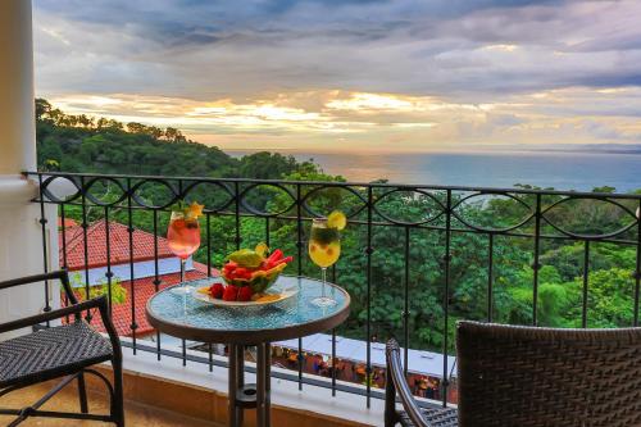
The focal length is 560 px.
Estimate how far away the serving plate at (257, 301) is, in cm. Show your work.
Endpoints: (193, 293), (293, 296)
Actual size ≈ 29.3 cm
Size in the image = √((293 − 193)² + (296 − 293)²) = 100 px
Distance from the camera = focal length × actual size ÷ size in the image = 560 × 29.3 ÷ 100 = 164.1 cm
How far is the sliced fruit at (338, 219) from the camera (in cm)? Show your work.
Endpoints: (337, 210), (337, 230)
Actual size ≈ 5.9 cm
Size in the image = 230 − 210 = 20 px
Distance from the camera = focal length × actual size ÷ size in the image = 560 × 5.9 ÷ 20 = 165.2 cm
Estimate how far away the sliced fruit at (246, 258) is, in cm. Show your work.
Endpoints: (229, 254), (263, 261)
Actual size ≈ 9.9 cm
Size in the image = √((263 − 229)² + (261 − 254)²) = 35 px
Distance from the camera = focal length × actual size ÷ size in the image = 560 × 9.9 ÷ 35 = 158.4 cm
